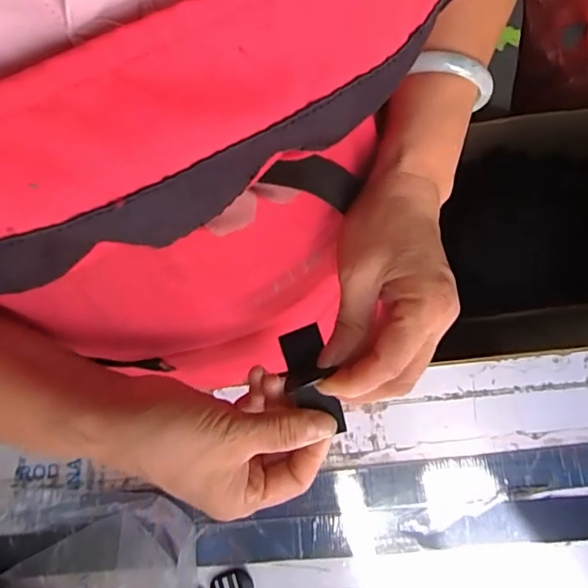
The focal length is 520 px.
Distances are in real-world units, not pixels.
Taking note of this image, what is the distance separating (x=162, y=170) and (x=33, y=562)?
0.487m

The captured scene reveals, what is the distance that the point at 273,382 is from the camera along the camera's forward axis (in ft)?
1.040

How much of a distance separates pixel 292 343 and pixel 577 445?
36.0cm

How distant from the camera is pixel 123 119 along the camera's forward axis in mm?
164

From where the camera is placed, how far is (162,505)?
1.677 ft

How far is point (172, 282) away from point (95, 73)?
0.443ft

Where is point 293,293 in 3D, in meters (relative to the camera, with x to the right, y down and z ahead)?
(0.000, -0.001, 0.339)

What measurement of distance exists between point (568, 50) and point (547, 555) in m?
0.977

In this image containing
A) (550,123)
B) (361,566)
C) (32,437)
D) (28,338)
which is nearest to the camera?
(32,437)

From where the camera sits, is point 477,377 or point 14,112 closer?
point 14,112

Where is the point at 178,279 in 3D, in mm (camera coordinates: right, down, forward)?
(-60, -8, 276)

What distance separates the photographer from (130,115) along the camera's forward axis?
16.4cm

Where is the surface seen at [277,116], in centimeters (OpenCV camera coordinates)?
(-0.6, -6.6, 18.8)

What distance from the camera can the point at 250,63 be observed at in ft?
0.577

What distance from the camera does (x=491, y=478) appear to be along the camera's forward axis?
504mm

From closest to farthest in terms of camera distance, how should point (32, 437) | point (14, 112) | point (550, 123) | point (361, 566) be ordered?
point (14, 112) → point (32, 437) → point (361, 566) → point (550, 123)

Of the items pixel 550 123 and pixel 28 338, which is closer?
pixel 28 338

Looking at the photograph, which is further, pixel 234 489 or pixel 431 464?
pixel 431 464

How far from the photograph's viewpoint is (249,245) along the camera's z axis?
280mm

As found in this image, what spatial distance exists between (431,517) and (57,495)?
356 millimetres

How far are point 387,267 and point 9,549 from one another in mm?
469

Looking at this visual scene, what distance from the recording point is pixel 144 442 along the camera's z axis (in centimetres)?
28.7

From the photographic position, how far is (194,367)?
39.0 cm
